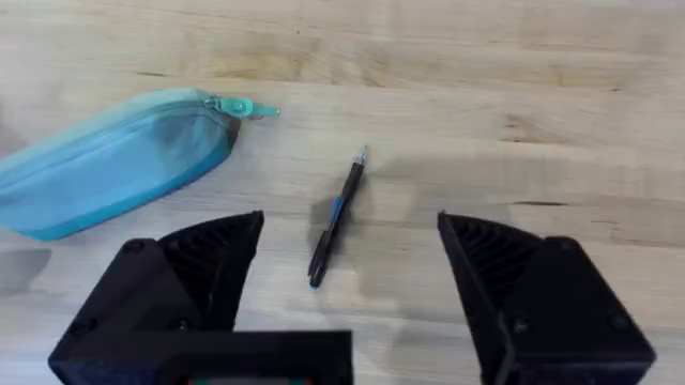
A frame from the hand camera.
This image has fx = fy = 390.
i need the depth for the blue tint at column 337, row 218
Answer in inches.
It's about 14.9in away.
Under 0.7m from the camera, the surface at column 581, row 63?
Yes.
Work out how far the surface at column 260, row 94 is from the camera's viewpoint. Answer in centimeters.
39.4cm from the camera.
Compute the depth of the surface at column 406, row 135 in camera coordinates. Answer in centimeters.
It's 38.6cm away.
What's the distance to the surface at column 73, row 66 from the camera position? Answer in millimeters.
Depth: 404mm.
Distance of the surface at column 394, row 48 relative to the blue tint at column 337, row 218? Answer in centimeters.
Somewhere around 17.8cm.
